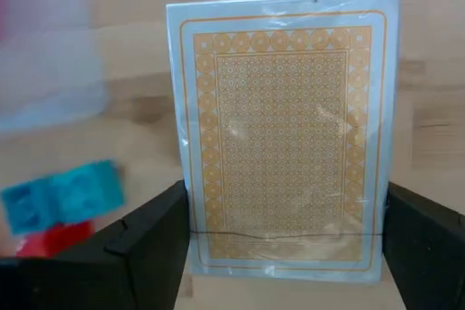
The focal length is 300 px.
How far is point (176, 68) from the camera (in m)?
0.089
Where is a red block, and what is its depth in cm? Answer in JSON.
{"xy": [43, 243], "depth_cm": 17.9}
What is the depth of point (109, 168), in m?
0.187
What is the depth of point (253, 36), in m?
0.085
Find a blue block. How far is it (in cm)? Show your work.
Position in the image: (30, 205)
Edge pixels: (23, 183), (37, 231)
Span in the image = √((37 - 23)² + (231 - 183)²) = 50 px
Actual span ≈ 3.3 cm
Distance = focal length · actual span / span in the image = 300 · 3.3 / 50 = 19.8 cm
